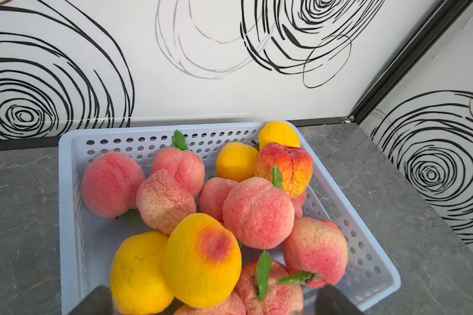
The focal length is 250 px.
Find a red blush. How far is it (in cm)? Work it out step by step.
Pixel: (218, 246)
Opposite edges: (198, 247), (232, 245)
Size in the image = √((232 - 198)² + (247 - 245)²) = 34 px
True size ≈ 2.9 cm
Depth = focal length × true size / size in the image = 250 × 2.9 / 34 = 21.3 cm
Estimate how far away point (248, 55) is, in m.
0.452
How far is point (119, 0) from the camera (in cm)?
31.2
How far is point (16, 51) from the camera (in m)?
0.306
